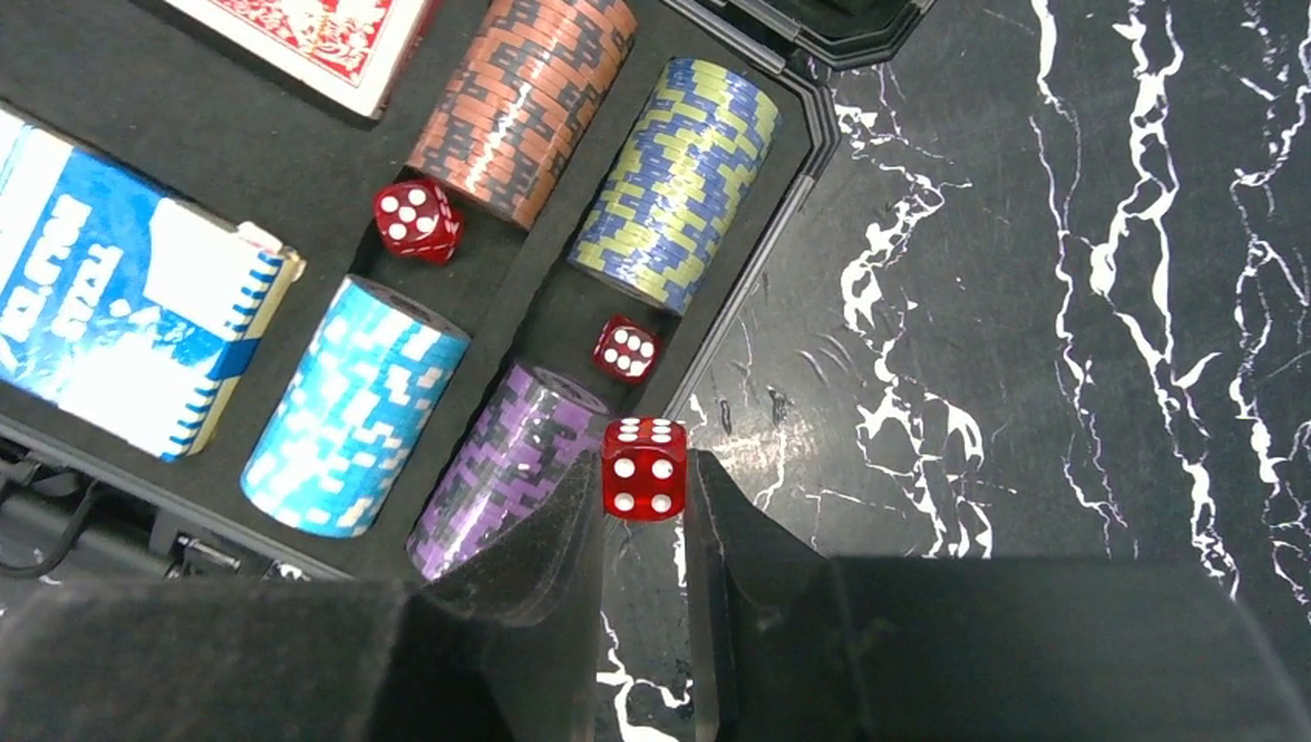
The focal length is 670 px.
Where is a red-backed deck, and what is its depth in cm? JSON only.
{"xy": [302, 39], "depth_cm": 17.8}
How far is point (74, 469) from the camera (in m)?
0.210
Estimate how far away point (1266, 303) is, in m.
0.288
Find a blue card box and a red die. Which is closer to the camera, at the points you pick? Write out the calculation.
Blue card box: pixel (124, 325), depth ≈ 17.7 cm
Red die: pixel (645, 467), depth ≈ 13.8 cm
Depths: 13.8 < 17.7
Answer: red die
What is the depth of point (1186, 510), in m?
0.295
